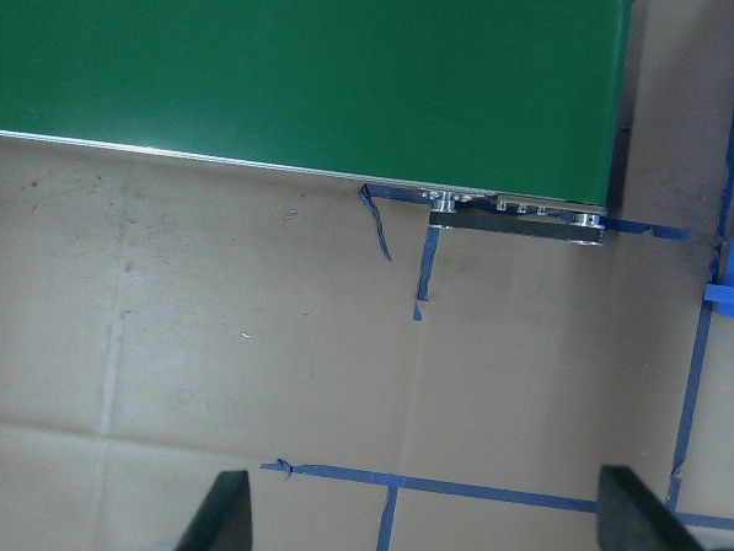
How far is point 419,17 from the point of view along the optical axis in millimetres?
397

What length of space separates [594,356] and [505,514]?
0.155 metres

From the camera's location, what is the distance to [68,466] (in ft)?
1.602

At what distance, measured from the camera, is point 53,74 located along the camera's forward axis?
0.402 m

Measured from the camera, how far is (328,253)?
47.7cm

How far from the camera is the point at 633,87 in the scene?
467 mm

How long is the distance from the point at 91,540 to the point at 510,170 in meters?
0.460

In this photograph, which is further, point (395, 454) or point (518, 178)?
point (395, 454)

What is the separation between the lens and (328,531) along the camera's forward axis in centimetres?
48.9

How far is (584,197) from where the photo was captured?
0.400 m

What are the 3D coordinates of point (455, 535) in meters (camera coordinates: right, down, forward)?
(0.076, 0.223, 0.488)

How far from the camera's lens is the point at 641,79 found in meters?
0.466

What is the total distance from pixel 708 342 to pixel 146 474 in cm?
48.9

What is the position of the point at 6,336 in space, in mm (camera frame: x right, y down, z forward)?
(-301, 51, 483)

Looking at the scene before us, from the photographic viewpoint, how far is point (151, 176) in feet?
1.556

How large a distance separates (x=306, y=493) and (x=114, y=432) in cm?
17.0

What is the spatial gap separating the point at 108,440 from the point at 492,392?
32.7 cm

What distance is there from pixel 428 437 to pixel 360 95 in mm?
282

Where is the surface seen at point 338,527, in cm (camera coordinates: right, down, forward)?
(-2.4, 21.5, 48.9)

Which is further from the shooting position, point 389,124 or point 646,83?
point 646,83
